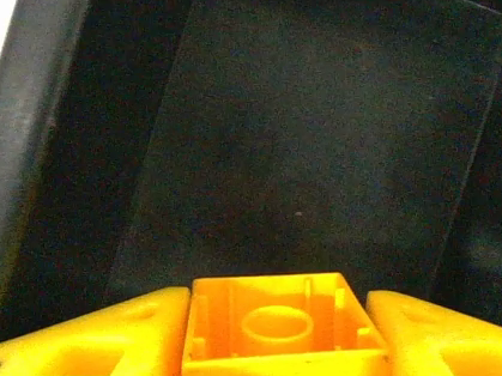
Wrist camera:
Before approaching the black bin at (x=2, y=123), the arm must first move 41 mm left and 45 mm up.
